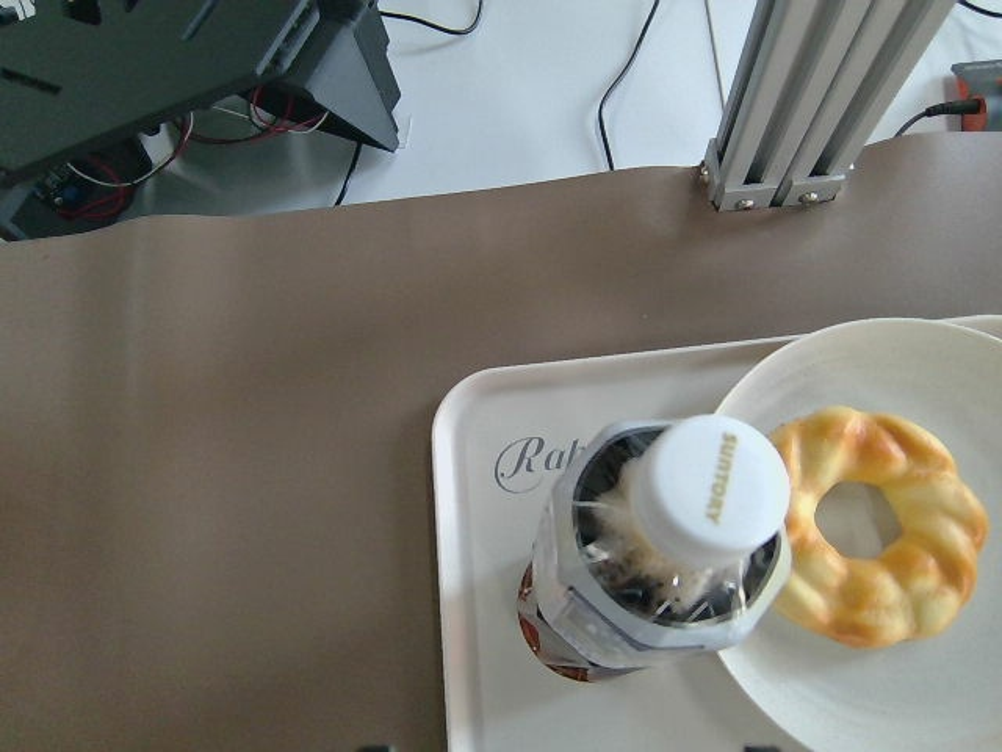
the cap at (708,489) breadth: 1.5 inches.
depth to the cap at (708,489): 6.9 inches.
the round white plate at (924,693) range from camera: 12.5 inches.
